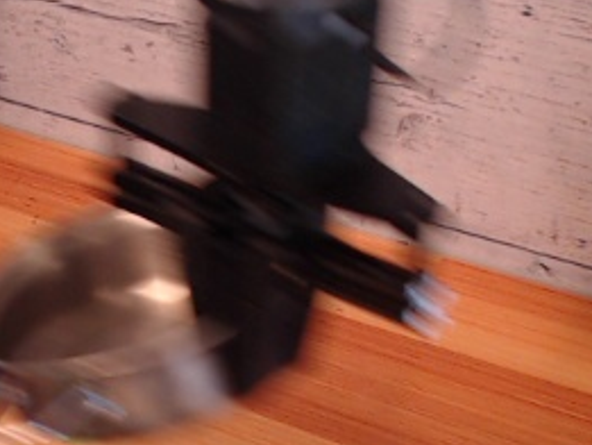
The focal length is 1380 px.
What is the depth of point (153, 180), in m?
0.379
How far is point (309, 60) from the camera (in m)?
0.331
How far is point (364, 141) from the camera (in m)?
0.363
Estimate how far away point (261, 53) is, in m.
0.328
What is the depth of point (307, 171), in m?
0.345
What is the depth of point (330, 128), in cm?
35.1
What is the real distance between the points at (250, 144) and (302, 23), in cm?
3.3
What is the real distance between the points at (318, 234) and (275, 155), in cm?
2.8
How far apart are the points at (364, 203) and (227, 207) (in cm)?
4.8
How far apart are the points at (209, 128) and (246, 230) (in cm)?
2.9
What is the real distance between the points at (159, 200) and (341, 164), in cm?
5.4
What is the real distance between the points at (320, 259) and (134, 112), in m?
0.067
